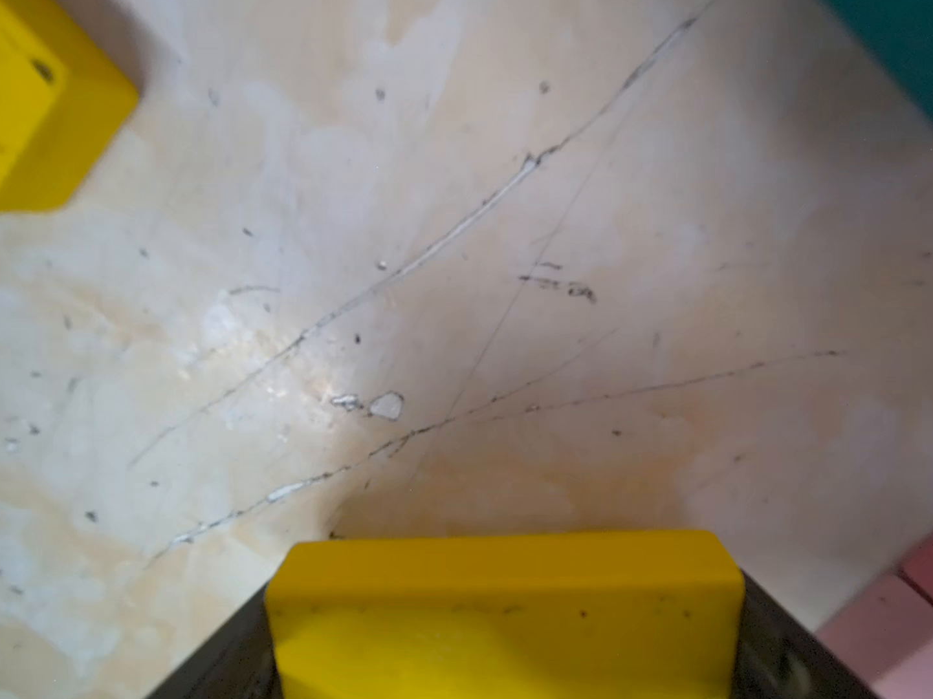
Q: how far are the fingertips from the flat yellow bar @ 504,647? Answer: 1.2 centimetres.
